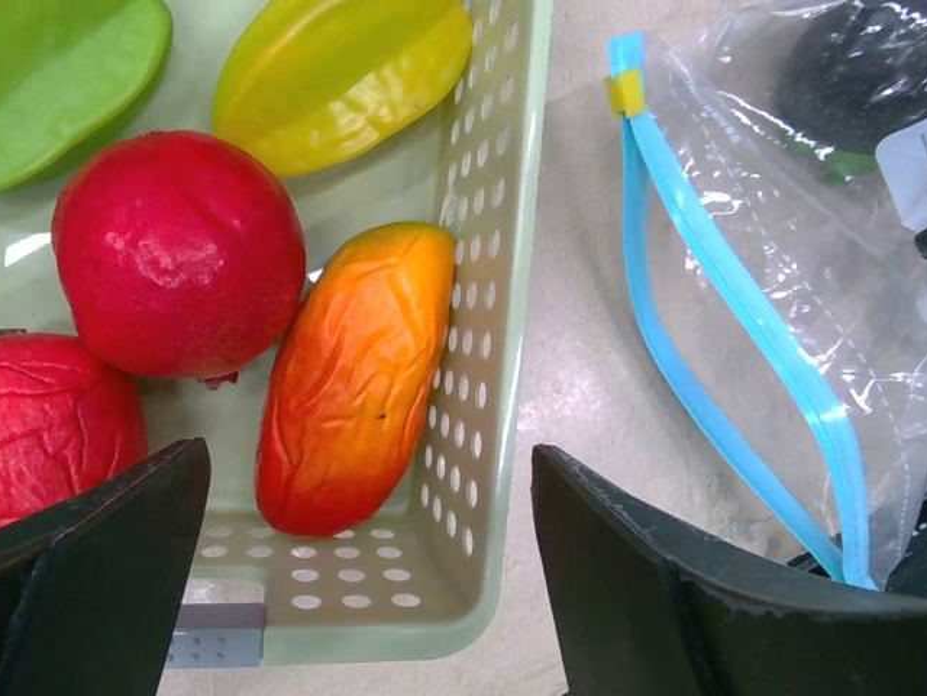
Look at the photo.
Can you tell me if the fruit at (358, 355) is narrow enough for a gripper that opens to 70 mm? Reply YES or NO.
=> YES
Up or down in the image: which way must the zip strip move to reach the fruit at (358, 355)?
=> down
The zip strip is where the fruit at (358, 355) has to end up. Which way does it move, left or right?
=> right
